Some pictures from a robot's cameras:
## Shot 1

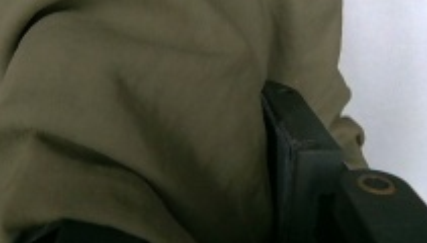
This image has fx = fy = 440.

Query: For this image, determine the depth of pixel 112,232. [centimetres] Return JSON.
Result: {"answer_cm": 6.8}
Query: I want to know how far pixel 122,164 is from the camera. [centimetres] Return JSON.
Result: {"answer_cm": 7.6}
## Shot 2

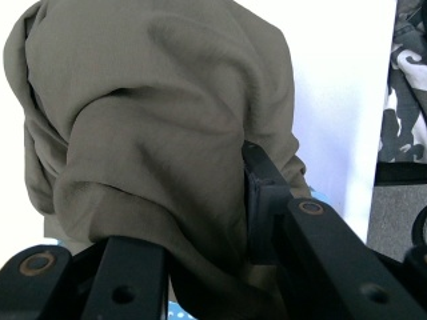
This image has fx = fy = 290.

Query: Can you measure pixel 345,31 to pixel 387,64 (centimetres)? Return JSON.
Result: {"answer_cm": 5.9}
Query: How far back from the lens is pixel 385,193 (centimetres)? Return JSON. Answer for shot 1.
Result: {"answer_cm": 7.4}
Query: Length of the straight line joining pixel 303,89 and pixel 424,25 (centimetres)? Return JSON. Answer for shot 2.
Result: {"answer_cm": 17.5}
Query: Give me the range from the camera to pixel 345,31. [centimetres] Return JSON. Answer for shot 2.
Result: {"answer_cm": 31.8}
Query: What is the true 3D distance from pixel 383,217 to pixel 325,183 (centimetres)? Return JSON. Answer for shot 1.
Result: {"answer_cm": 1.5}
